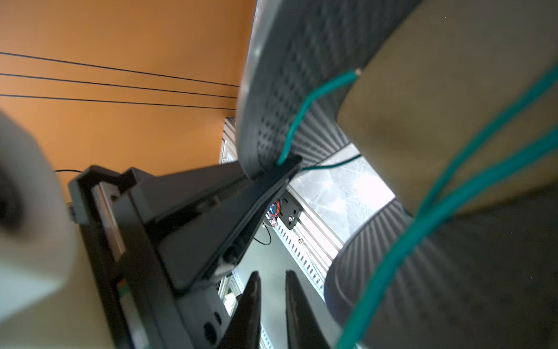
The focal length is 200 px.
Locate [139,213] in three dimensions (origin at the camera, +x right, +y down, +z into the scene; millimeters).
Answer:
(-56, 18, 83)

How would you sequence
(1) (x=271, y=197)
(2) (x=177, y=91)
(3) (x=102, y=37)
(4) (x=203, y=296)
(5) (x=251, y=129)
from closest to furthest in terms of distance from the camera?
(5) (x=251, y=129)
(4) (x=203, y=296)
(1) (x=271, y=197)
(3) (x=102, y=37)
(2) (x=177, y=91)

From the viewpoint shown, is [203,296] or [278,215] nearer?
[203,296]

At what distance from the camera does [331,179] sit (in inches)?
14.32

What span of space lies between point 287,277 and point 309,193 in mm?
331

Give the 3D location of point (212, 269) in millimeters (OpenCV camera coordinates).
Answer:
(-26, 41, 85)

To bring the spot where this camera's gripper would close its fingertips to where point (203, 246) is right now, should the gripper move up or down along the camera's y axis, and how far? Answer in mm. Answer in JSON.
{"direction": "up", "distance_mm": 21}

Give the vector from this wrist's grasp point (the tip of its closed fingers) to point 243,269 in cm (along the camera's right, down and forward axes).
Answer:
(-10.1, 28.7, 60.4)

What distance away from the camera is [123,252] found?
8.2 centimetres

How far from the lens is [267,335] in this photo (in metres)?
0.617

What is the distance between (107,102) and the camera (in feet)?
1.554

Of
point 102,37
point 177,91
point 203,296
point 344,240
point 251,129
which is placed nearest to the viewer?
point 251,129

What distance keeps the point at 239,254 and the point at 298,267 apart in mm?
386

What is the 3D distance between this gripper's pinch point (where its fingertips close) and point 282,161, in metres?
0.054

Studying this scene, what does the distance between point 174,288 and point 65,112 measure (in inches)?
23.06

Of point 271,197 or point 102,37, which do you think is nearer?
point 271,197

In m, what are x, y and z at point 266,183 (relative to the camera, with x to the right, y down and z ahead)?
(-0.003, 0.007, 0.096)

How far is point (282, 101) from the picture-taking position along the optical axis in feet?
0.198

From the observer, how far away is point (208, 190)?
9.1 cm

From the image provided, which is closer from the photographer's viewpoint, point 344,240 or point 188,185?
point 188,185

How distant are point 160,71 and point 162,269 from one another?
0.555m

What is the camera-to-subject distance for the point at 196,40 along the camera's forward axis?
50.3 cm

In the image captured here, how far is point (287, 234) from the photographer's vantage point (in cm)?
48.0

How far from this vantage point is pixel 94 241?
0.083 metres

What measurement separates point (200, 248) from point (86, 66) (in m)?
0.553

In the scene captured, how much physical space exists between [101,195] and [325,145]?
0.121 m

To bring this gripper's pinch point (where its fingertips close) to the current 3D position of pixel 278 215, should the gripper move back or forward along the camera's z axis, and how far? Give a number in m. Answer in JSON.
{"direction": "forward", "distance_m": 0.401}
